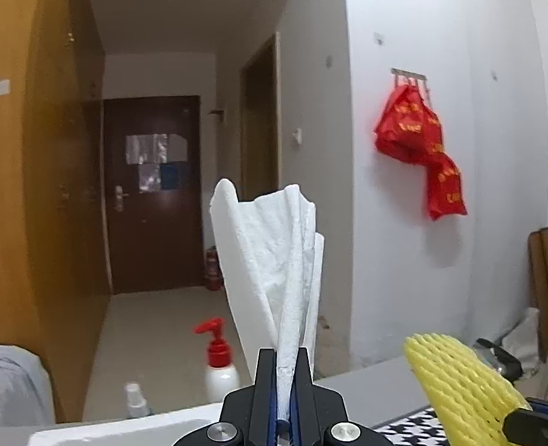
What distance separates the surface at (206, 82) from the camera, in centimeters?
374.0
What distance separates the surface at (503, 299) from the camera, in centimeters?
186.3
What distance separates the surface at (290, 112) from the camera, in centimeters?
198.1
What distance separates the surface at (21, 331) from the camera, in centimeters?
113.9
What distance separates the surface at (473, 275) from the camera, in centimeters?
173.3
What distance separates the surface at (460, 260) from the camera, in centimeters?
168.2
